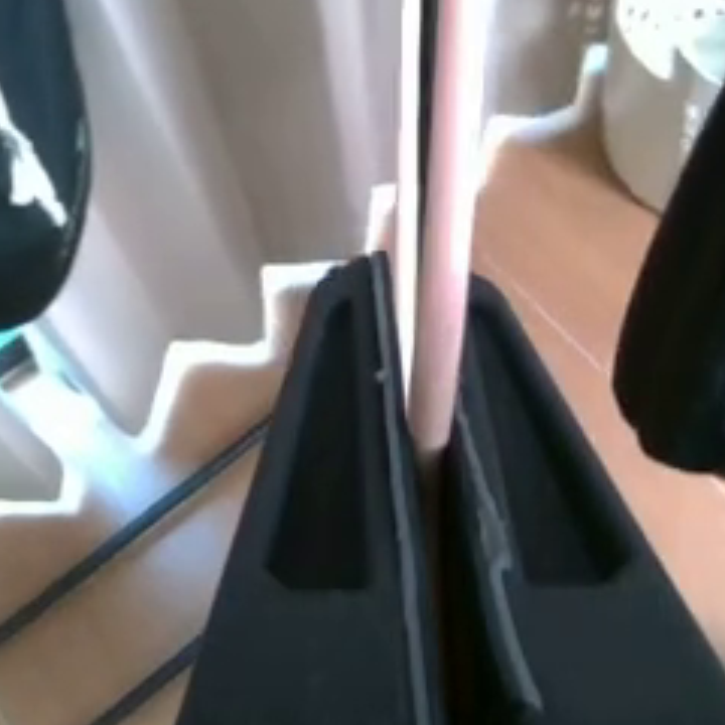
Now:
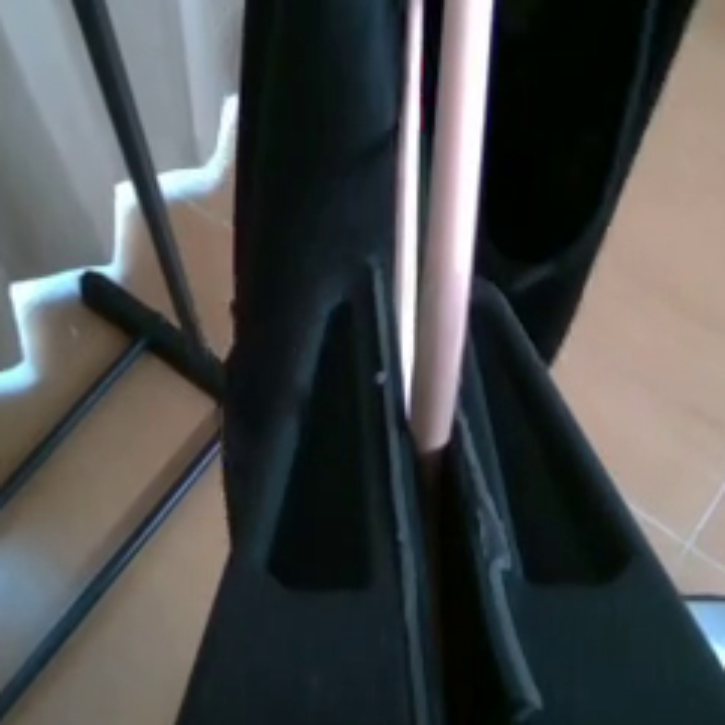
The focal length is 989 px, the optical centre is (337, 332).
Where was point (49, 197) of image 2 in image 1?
[318, 187]
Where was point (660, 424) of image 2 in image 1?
out of view
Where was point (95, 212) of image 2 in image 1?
[359, 208]
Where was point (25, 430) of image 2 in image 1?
[256, 403]
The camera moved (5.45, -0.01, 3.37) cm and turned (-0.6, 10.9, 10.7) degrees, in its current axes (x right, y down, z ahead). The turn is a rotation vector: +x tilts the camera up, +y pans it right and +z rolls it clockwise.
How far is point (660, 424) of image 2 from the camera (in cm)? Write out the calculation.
In image 1: out of view, so can't triangulate
Depth ≈ 118.9 cm
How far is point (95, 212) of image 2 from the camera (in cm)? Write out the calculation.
In image 1: (359, 208)
Lens distortion: small
Corrected for the turn = (359, 208) rotated by (0.6, -10.9, -10.7) degrees = (145, 211)
Parallax in x = 145 - 95 = 50 px
Pixels from centre = 145 - 337 = -192 px
Depth = (focal length × move right - pixels from centre × move ahead) / parallax = (989 × 5.45 - (-192) × 3.37) / 50 = (5390.05 - (-647.04)) / 50 = 6037.09 / 50 = 120.7 cm
